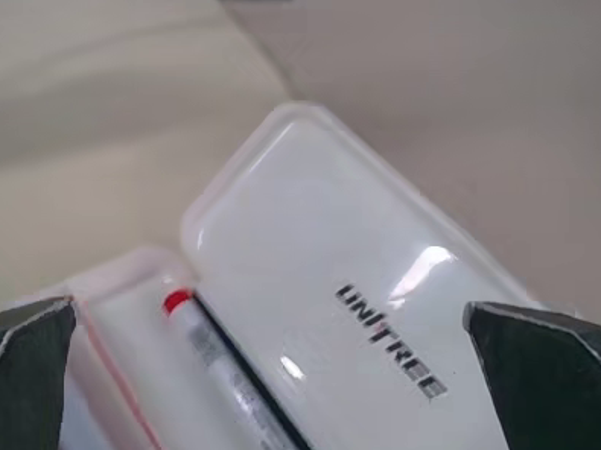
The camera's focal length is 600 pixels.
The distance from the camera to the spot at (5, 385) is 2.7 in.
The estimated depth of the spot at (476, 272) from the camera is 8.5 in.
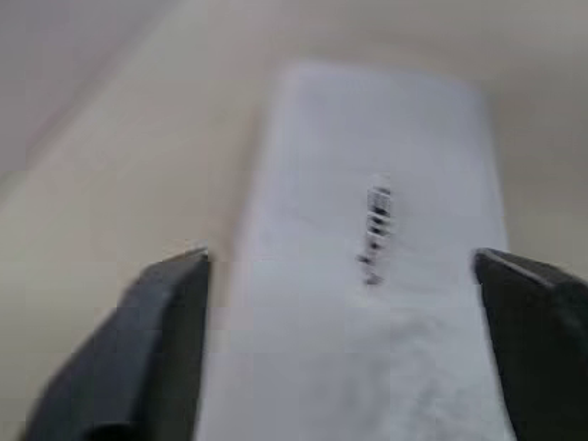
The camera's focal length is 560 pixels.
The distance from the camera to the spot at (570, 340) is 2.8 in.
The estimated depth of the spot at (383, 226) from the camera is 8.0 in.
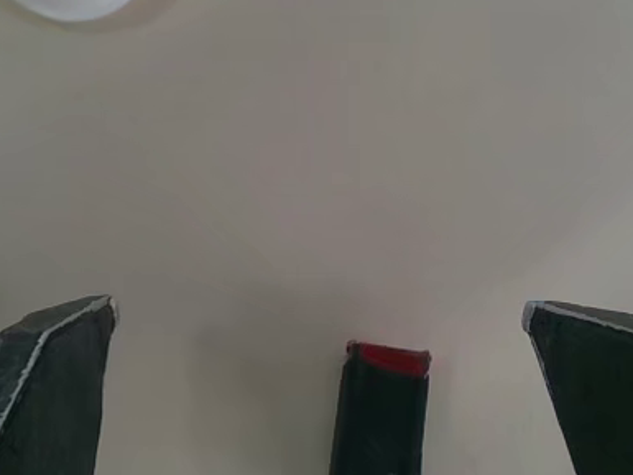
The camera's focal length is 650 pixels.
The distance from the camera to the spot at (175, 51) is 5.5 in.
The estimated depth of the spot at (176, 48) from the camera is 5.6 in.
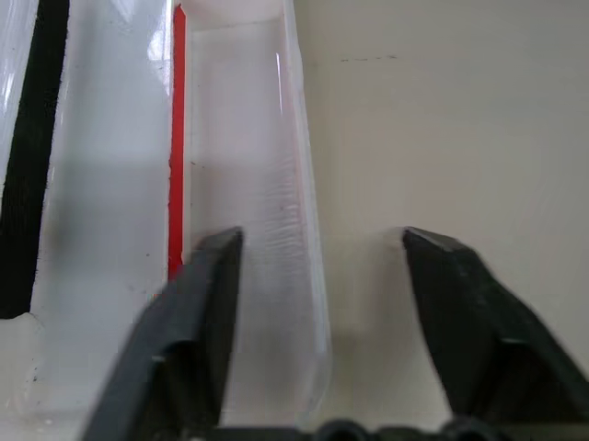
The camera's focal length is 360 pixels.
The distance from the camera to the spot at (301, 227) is 4.4 in.
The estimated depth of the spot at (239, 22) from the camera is 5.3 in.
